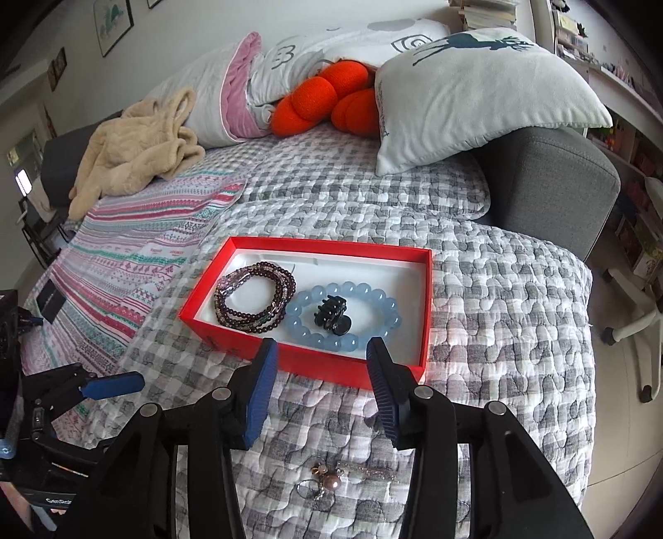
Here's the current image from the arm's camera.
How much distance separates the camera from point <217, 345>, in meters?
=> It's roughly 0.198m from the lens.
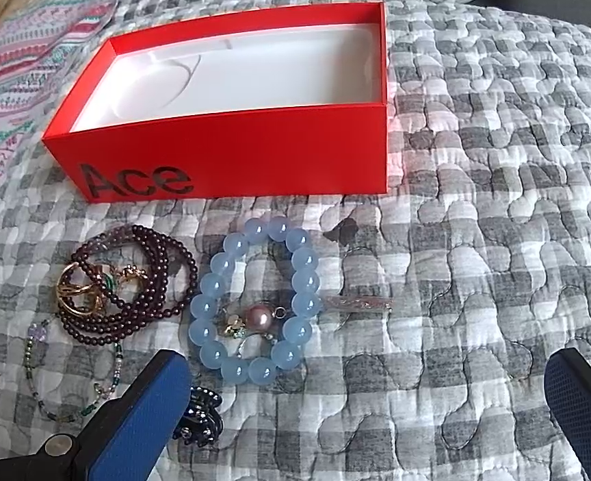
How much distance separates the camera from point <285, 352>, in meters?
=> It's roughly 0.167m from the lens.
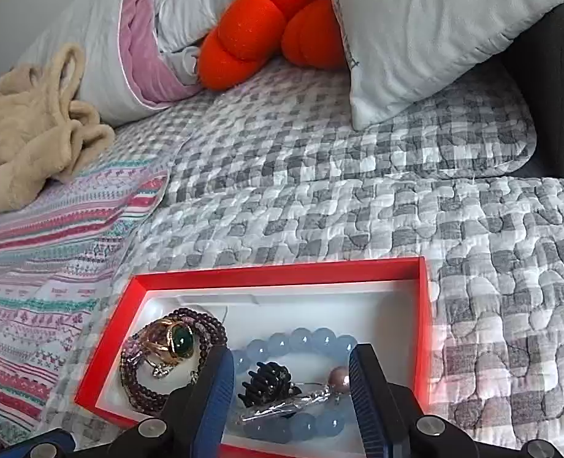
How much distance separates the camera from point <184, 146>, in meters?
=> It's roughly 0.551m from the lens.
